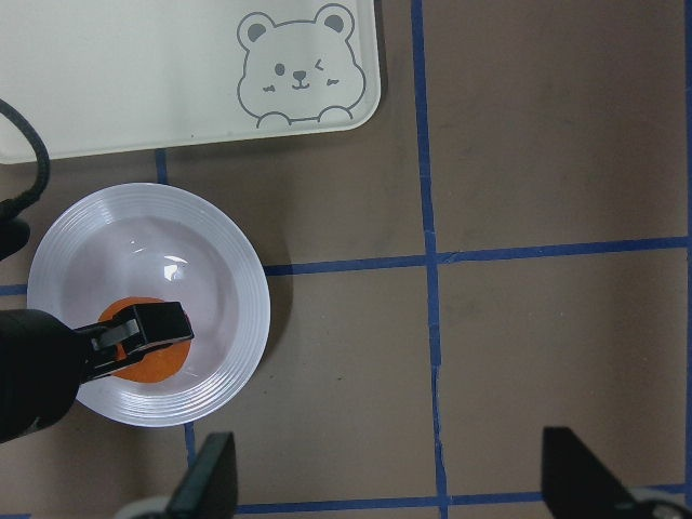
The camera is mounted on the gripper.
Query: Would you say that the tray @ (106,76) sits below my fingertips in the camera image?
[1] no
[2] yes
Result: [1]
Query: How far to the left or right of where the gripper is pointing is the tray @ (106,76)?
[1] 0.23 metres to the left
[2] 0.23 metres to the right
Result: [1]
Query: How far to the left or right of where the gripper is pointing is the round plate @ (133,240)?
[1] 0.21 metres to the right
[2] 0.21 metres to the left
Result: [2]
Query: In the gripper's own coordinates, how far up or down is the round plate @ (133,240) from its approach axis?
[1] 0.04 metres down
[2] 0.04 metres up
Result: [2]
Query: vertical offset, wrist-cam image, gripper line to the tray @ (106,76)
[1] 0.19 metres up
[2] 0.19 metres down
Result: [1]
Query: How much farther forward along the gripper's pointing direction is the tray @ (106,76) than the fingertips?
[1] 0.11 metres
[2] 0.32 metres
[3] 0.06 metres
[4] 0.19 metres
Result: [2]
